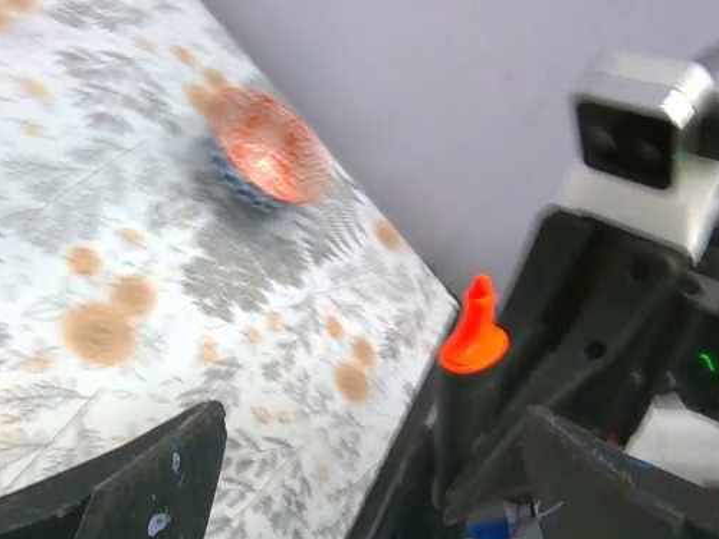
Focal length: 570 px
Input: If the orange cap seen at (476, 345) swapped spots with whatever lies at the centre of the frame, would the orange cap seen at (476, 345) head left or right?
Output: left
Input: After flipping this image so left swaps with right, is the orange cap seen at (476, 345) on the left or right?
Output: left
